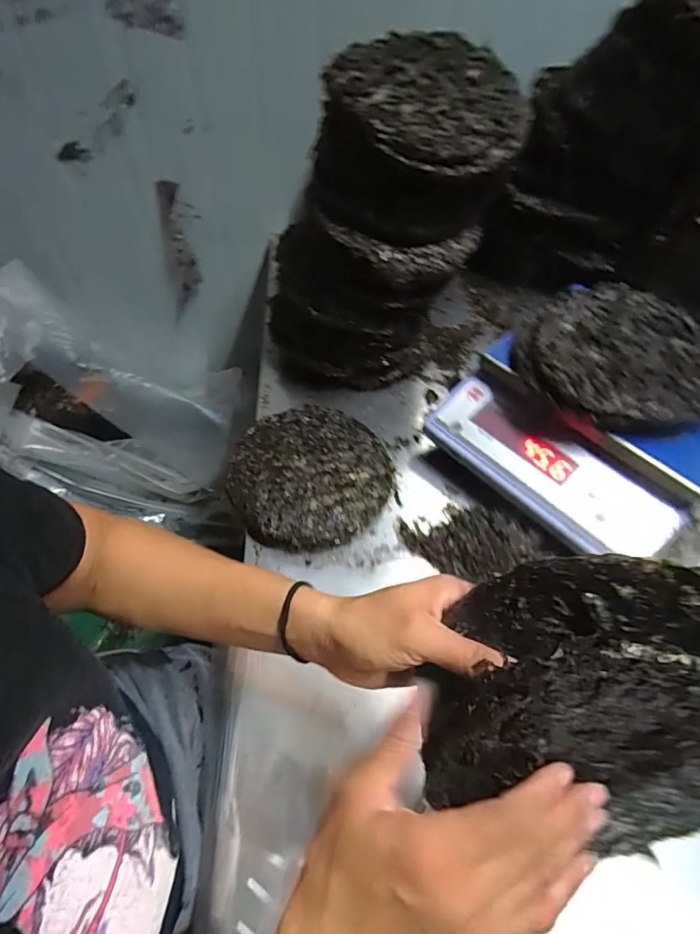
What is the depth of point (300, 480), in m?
0.576
